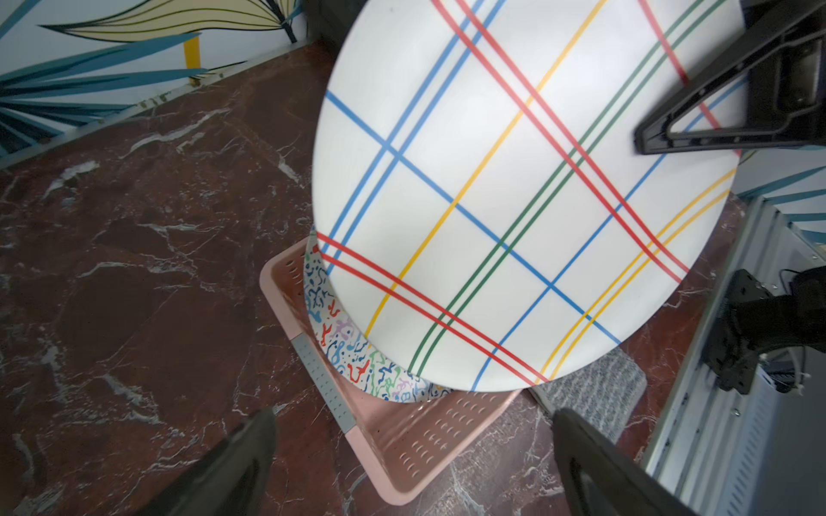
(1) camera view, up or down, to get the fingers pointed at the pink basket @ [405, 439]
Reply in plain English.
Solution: Down, toward the pink basket.
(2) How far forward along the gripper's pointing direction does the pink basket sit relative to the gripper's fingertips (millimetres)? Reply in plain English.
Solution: Close to 121 millimeters.
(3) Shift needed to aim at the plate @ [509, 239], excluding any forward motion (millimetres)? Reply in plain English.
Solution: The offset is 58 millimeters to the right and 18 millimeters up.
